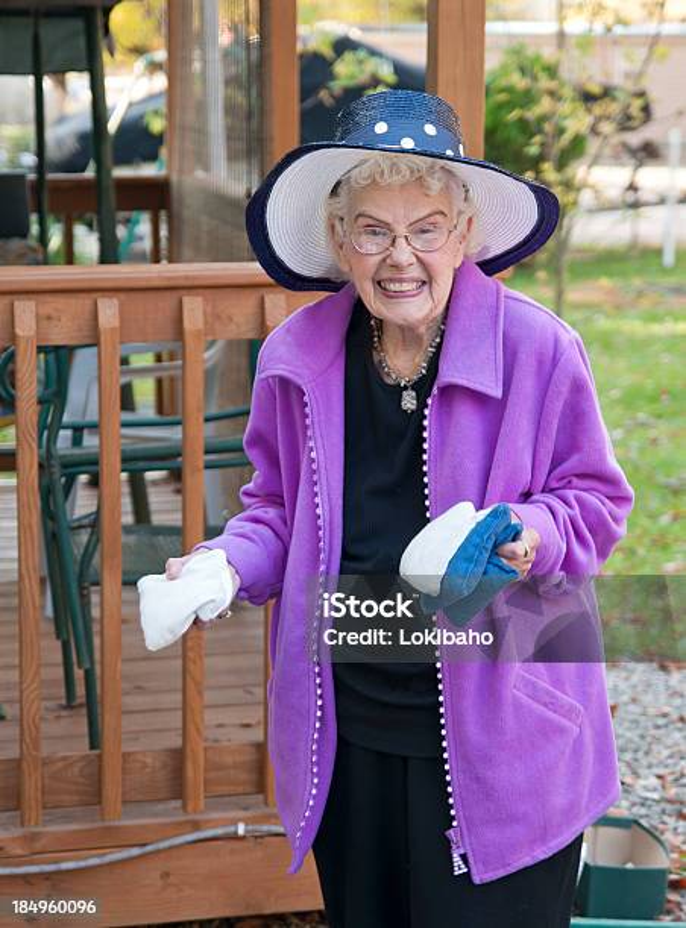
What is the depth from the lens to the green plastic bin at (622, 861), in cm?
691.5
